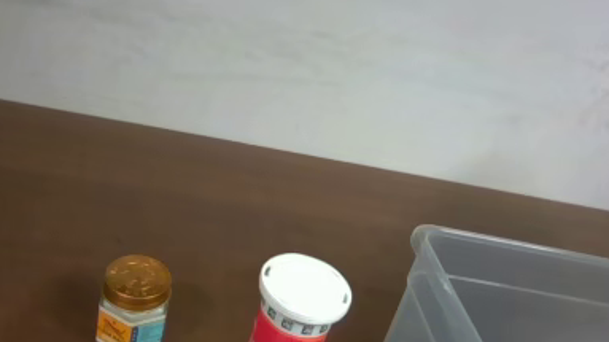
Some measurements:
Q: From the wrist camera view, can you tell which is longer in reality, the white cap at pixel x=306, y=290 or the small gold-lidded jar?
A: The small gold-lidded jar
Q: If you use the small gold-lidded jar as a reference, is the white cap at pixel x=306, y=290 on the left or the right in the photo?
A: Right
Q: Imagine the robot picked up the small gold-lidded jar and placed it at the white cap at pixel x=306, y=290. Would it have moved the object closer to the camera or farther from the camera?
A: Closer
